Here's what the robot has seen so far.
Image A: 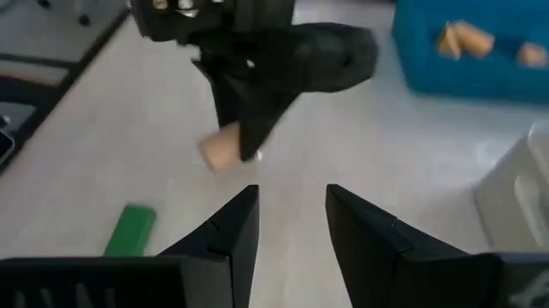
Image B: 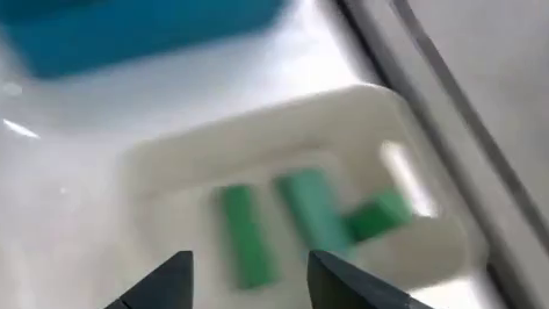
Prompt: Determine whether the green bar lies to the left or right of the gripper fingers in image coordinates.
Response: right

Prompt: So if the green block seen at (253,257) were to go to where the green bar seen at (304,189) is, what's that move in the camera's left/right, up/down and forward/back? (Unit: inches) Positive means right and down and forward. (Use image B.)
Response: 1.5, -1.8, 0.3

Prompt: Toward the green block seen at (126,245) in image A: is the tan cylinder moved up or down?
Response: down

